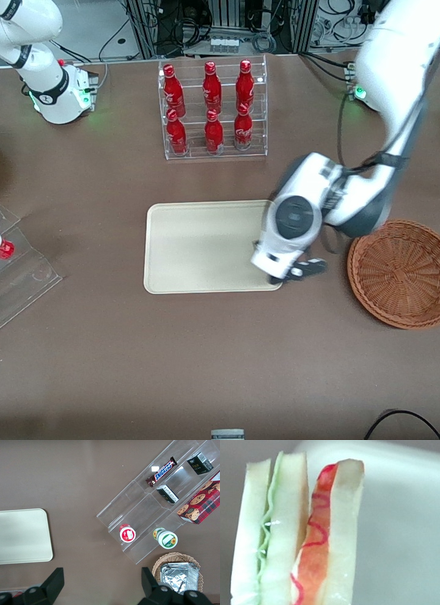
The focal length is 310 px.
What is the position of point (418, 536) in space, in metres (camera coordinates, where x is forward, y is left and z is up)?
(0.254, -0.072, -0.012)

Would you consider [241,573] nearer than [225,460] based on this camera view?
Yes

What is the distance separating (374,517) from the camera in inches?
9.90

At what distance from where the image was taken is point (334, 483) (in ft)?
0.406

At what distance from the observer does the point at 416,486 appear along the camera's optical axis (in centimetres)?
24.3

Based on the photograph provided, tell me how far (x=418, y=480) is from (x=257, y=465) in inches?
5.85

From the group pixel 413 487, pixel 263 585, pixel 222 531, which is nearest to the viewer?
pixel 263 585

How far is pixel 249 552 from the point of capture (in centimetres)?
11.7

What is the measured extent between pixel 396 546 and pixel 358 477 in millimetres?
145

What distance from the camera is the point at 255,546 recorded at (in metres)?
0.117

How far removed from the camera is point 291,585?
11.1 centimetres

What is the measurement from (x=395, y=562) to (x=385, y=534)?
0.027 metres

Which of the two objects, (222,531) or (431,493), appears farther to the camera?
(222,531)

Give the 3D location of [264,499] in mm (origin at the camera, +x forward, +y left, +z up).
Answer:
(124, 26, 9)

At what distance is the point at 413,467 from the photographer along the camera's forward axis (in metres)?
0.239

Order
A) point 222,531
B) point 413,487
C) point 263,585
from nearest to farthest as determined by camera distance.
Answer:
1. point 263,585
2. point 413,487
3. point 222,531

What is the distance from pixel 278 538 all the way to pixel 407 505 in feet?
0.506

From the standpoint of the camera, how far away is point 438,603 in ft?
0.885

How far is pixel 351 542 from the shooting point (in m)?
0.115

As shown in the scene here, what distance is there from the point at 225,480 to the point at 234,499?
0.70 inches

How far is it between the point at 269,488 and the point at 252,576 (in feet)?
0.118

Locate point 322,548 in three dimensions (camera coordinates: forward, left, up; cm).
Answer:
(11.4, 0.3, -1.0)
